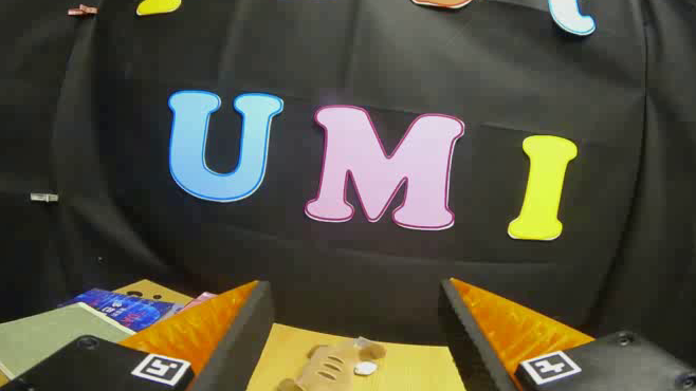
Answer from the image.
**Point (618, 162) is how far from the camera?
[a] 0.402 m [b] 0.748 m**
b

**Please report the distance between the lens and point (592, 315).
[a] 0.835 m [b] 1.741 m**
a

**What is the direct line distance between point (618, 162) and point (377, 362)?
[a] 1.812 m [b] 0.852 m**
b

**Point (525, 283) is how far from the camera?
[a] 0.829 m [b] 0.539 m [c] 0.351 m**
a

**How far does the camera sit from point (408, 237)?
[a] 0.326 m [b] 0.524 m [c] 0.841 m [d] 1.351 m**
c

